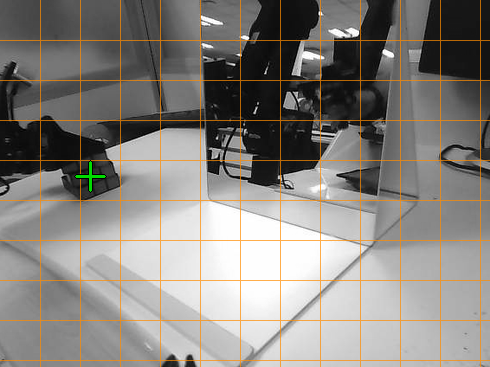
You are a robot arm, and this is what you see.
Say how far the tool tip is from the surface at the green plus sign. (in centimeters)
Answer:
Roughly 44.3 cm
